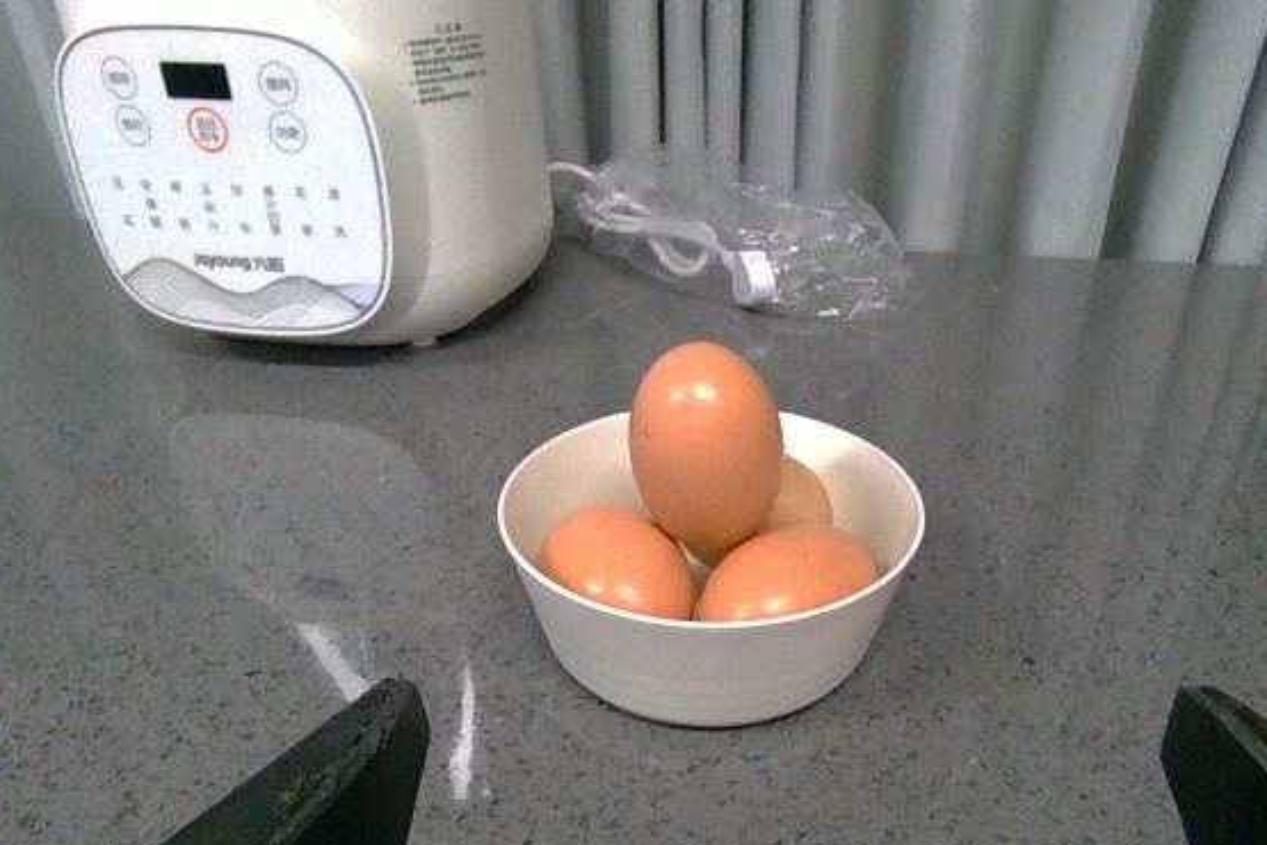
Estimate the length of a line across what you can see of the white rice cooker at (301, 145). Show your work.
Physical size ≈ 22.2 cm
Edges: (67, 145), (544, 145)
Size in the image = 544 - 67 = 477 px
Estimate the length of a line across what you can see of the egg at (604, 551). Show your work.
Physical size ≈ 4.4 cm
Edges: (551, 529), (692, 588)
Size in the image = √((692 - 551)² + (588 - 529)²) = 153 px
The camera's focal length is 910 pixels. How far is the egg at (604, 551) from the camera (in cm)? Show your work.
Depth = focal length · physical size / size in the image = 910 · 4.4 / 153 = 26.2 cm
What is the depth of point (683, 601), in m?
0.243
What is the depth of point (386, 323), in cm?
43.3
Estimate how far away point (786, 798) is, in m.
0.223
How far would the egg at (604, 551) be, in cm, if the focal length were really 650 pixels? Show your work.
Depth = focal length · physical size / size in the image = 650 · 4.4 / 153 = 18.7 cm
